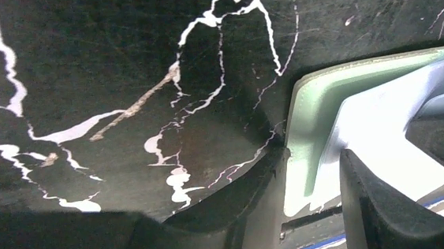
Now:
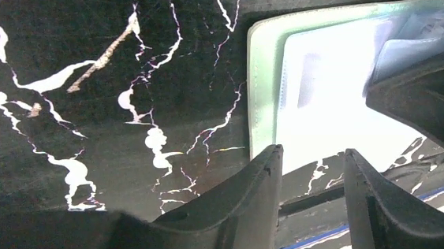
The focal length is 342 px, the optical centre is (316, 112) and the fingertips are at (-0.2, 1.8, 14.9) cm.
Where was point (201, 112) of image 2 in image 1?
[230, 151]
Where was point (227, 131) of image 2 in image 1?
[254, 166]
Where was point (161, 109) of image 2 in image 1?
[189, 151]
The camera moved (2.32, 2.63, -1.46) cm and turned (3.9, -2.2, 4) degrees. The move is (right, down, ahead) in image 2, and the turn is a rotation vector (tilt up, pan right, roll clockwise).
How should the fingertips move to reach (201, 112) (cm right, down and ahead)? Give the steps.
Same point in image 1: (230, 151)
Lens distortion: small
Corrected for the turn = (230, 151) rotated by (-3.9, 2.2, -4) degrees = (247, 180)
Parallax in y = 180 - 112 = 68 px
Pixels from centre = 180 - 112 = 68 px
Depth = (focal length * move down - pixels from centre * move ahead) / parallax = (342 * 2.63 - 68 * (-1.46)) / 68 = (899.46 - (-99.28)) / 68 = 998.74 / 68 = 14.7 cm
Right of the camera = (x - centre x) * depth / focal length = (201 - 316) * 14.7 / 342 = -4.9 cm
Down from the camera = (y - centre y) * depth / focal length = (112 - 112) * 14.7 / 342 = 0.0 cm
From the fingertips = (right, down, depth) - fingertips = (-4.9, 0.0, 14.7) - (-0.2, 1.8, 14.9) = (-4.7, -1.8, -0.2) cm
If I closed now, would that point be between the fingertips? maybe
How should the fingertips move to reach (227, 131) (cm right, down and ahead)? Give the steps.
Same point in image 1: (254, 166)
Lens distortion: small
Corrected for the turn = (254, 166) rotated by (-3.9, 2.2, -4) degrees = (271, 194)
Parallax in y = 194 - 131 = 63 px
Pixels from centre = 194 - 112 = 82 px
Depth = (focal length * move down - pixels from centre * move ahead) / parallax = (342 * 2.63 - 82 * (-1.46)) / 63 = (899.46 - (-119.72)) / 63 = 1019.18 / 63 = 16.2 cm
Right of the camera = (x - centre x) * depth / focal length = (227 - 316) * 16.2 / 342 = -4.2 cm
Down from the camera = (y - centre y) * depth / focal length = (131 - 112) * 16.2 / 342 = 0.9 cm
From the fingertips = (right, down, depth) - fingertips = (-4.2, 0.9, 16.2) - (-0.2, 1.8, 14.9) = (-4.0, -0.9, 1.3) cm
If I closed now, would that point be between the fingertips? maybe
